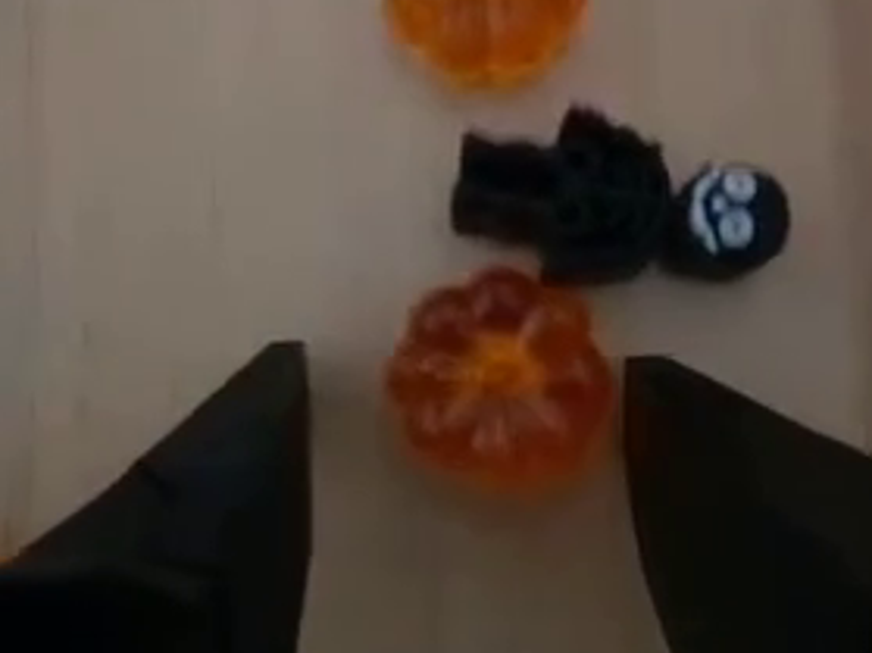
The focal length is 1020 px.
Estimate the distance between the camera and the orange pumpkin at (501, 382). Round it. approximately 4in
teleop here, will the orange pumpkin at (501, 382) fit between the pads at 2in open? yep
